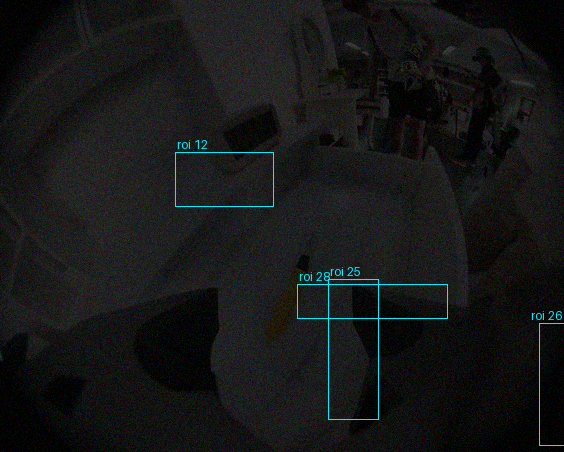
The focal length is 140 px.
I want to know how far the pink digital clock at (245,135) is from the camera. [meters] 0.174 m
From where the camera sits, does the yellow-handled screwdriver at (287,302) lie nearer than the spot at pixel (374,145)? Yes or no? yes
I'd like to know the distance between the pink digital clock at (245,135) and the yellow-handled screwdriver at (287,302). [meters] 0.237 m
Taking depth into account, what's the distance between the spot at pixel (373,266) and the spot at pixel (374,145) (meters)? 1.928 m
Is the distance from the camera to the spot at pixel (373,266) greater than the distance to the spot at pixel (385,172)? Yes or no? no
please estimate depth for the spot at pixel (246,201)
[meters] 0.245 m
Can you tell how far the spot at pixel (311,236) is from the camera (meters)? 0.219 m
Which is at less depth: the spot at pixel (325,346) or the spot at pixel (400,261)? the spot at pixel (325,346)
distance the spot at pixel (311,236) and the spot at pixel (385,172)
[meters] 0.211 m
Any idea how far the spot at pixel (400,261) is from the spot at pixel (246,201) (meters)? 0.276 m
